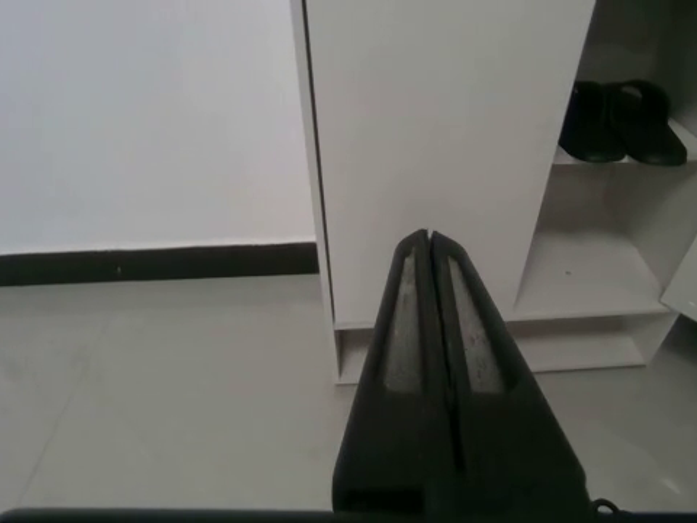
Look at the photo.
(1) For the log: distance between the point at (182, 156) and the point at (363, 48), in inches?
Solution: 19.2 in
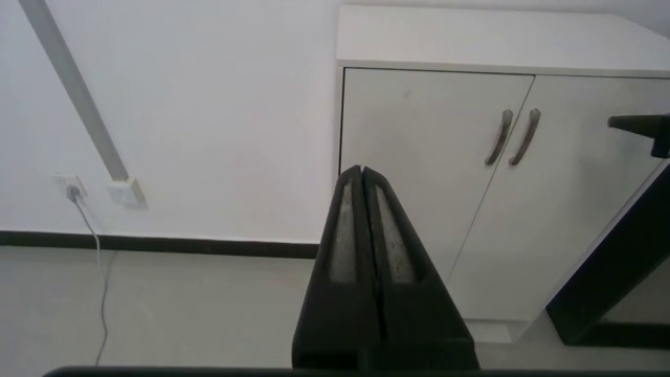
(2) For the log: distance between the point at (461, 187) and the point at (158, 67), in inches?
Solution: 27.0 in
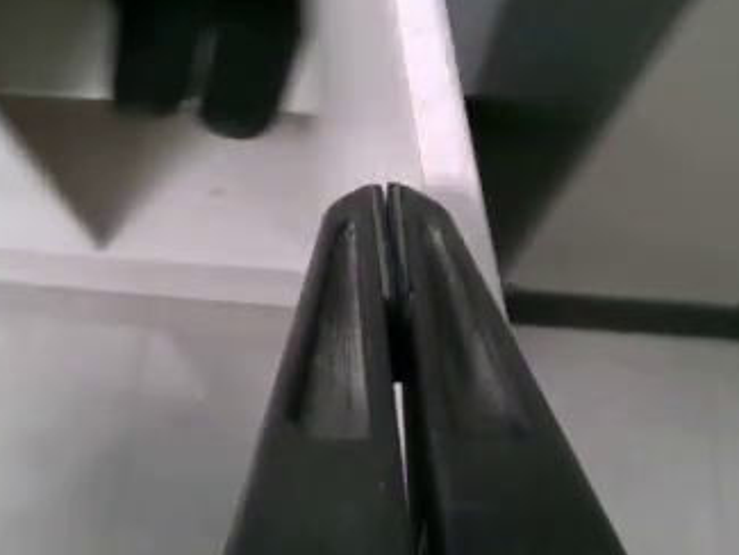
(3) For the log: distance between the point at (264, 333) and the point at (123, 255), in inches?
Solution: 8.4 in
